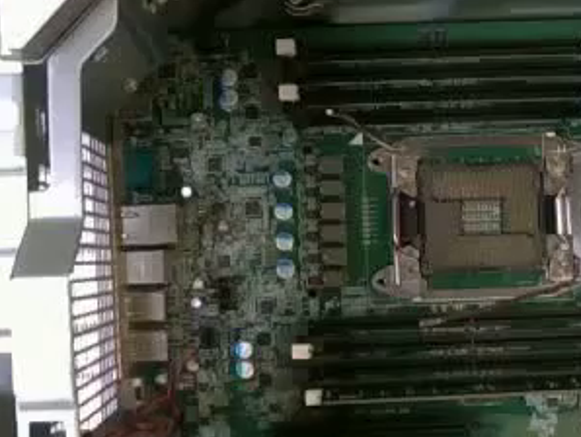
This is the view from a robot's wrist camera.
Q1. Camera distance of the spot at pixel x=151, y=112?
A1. Approx. 36.4 cm.

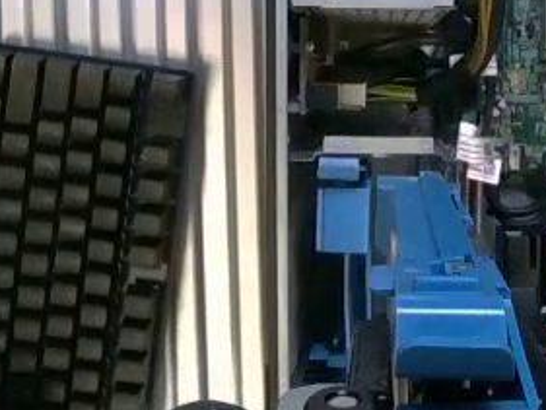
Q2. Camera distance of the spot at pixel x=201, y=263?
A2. Approx. 49.0 cm.

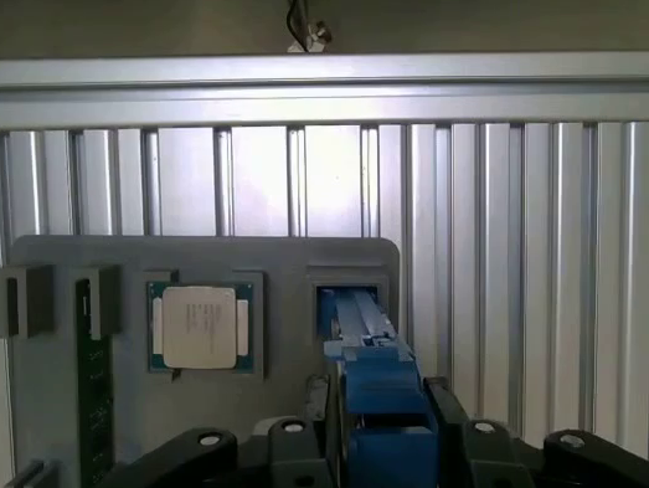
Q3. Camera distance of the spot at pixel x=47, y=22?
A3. Approx. 107.6 cm.

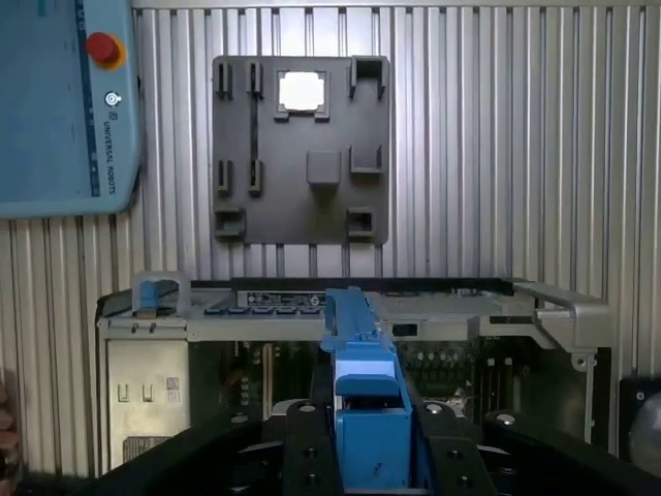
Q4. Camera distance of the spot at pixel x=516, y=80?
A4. Approx. 48.0 cm.

